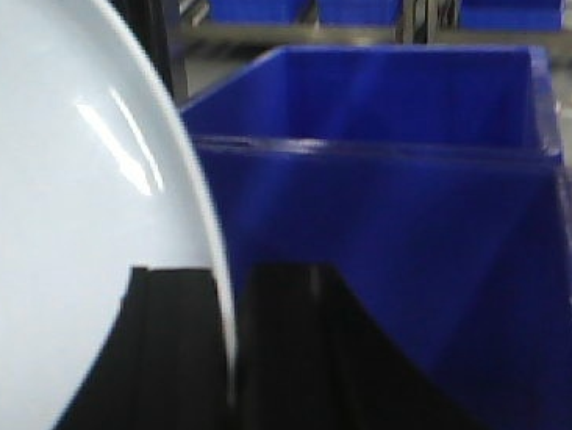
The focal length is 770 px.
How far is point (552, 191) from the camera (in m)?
0.519
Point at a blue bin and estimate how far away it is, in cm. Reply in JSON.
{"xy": [482, 102], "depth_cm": 96.5}
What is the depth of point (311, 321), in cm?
10.4
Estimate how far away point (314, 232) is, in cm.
59.2
